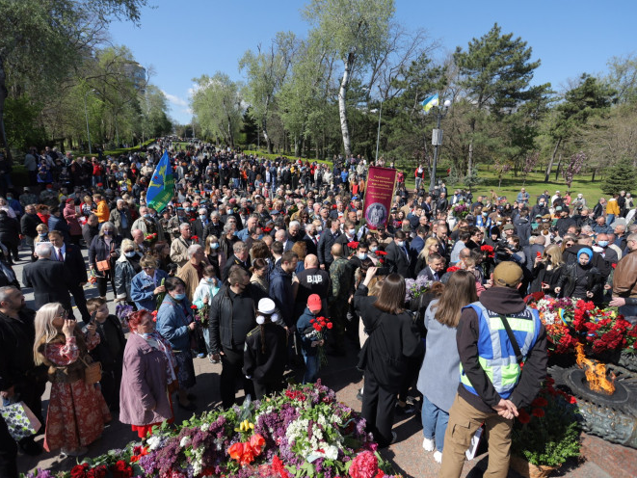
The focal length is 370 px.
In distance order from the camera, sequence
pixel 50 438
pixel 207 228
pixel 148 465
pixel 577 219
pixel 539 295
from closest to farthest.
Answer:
pixel 148 465
pixel 50 438
pixel 539 295
pixel 207 228
pixel 577 219

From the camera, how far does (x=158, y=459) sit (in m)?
3.22

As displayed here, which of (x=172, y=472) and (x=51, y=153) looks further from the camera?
(x=51, y=153)

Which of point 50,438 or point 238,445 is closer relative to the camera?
point 238,445

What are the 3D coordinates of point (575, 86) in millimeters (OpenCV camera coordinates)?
(29358, -17438, 40819)

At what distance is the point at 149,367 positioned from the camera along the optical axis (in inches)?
153

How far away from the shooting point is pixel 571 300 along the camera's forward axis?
531 centimetres

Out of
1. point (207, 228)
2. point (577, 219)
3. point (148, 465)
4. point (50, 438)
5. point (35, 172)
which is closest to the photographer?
point (148, 465)

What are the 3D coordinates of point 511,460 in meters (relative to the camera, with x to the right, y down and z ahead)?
(2.06, 2.35, 3.84)

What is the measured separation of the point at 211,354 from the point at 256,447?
1.43m

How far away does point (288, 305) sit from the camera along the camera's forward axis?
529 cm

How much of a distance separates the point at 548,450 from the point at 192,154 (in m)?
35.7

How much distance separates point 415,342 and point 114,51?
208 ft

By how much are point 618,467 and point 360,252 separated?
423 centimetres

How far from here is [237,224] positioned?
412 inches

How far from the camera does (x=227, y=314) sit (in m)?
4.23

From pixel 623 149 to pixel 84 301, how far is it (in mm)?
41044

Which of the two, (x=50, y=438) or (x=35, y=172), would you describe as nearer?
(x=50, y=438)

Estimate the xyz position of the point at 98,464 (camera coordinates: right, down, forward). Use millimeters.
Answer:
(-1805, 1859, 3101)

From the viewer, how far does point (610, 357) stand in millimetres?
5293

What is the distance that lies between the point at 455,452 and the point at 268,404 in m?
1.81

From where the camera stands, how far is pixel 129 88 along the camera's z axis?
4943cm

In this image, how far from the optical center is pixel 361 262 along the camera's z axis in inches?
244
